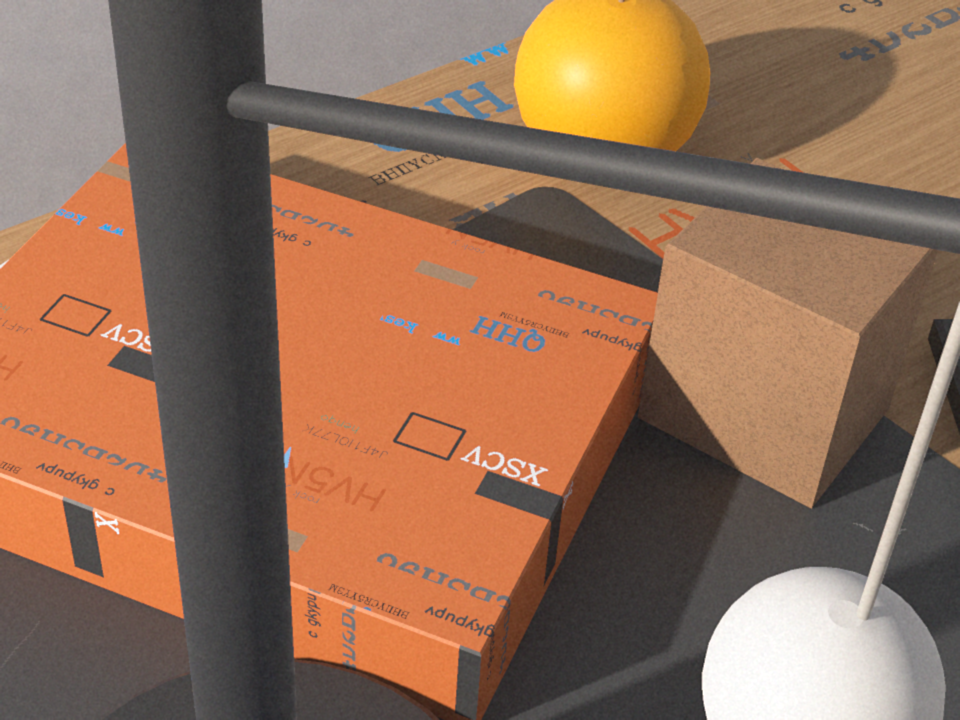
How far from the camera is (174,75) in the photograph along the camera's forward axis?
0.856ft

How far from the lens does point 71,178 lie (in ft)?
3.173

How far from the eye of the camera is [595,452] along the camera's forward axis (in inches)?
21.43

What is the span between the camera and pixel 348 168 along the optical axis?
694 millimetres

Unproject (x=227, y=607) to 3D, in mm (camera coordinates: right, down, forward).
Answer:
(-54, 53, 354)

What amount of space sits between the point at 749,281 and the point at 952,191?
214 millimetres

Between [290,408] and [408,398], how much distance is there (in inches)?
1.51

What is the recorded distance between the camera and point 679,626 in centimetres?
53.0

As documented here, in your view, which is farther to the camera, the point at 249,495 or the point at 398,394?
the point at 398,394

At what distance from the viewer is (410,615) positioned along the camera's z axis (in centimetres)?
47.9

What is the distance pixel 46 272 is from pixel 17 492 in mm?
97

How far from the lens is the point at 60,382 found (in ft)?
1.773

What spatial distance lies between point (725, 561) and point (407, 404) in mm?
117

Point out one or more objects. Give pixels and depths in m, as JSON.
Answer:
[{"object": "box", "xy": [779, 343], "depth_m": 0.534}]

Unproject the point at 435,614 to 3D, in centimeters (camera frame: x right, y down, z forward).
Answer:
(-1.3, 7.3, 48.0)

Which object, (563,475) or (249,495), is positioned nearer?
(249,495)

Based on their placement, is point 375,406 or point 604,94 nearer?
point 375,406

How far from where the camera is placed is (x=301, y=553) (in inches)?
19.45
